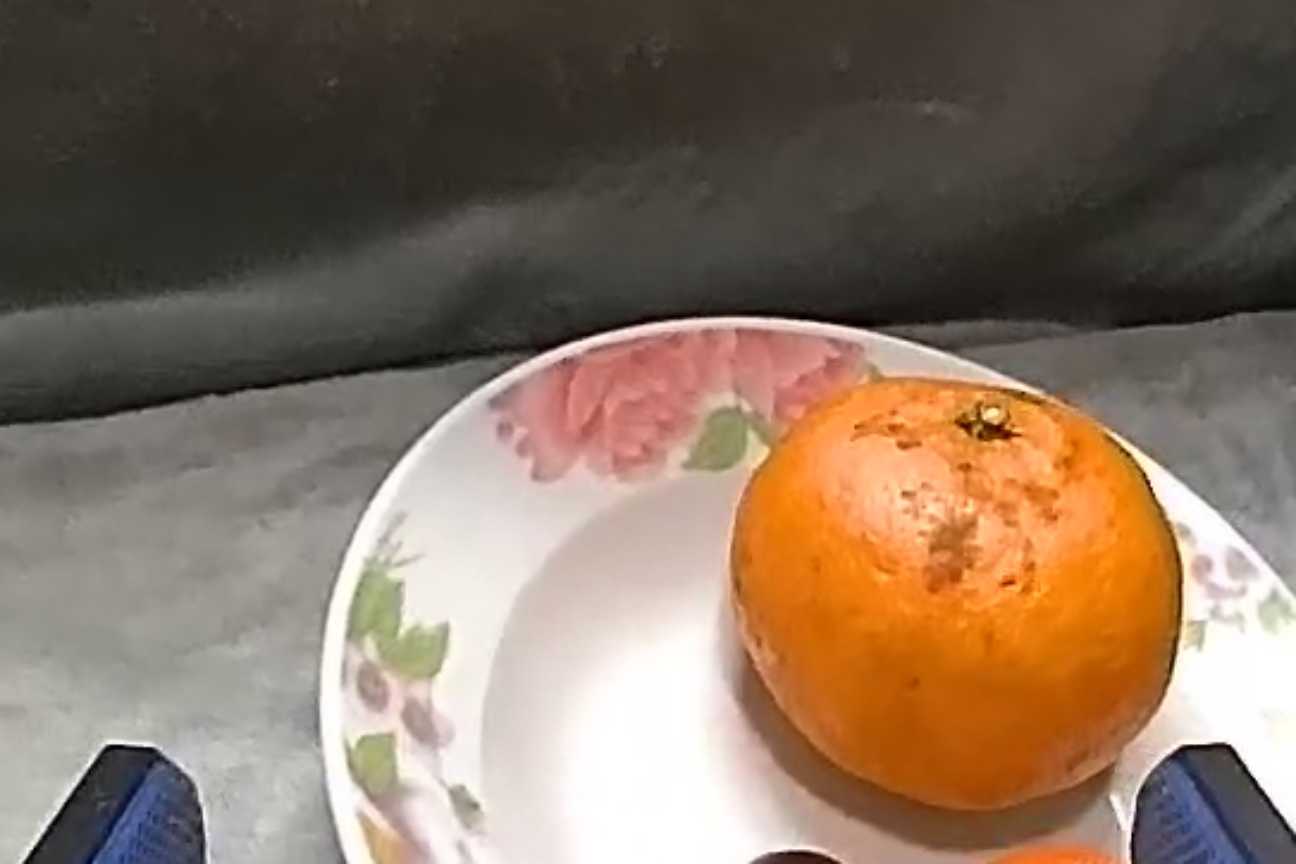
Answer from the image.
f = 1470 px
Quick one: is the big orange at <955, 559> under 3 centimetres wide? nope
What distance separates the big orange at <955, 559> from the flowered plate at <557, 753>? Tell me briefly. Roughly 6.5 centimetres.
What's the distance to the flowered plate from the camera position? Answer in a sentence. It's about 21.3 centimetres away.
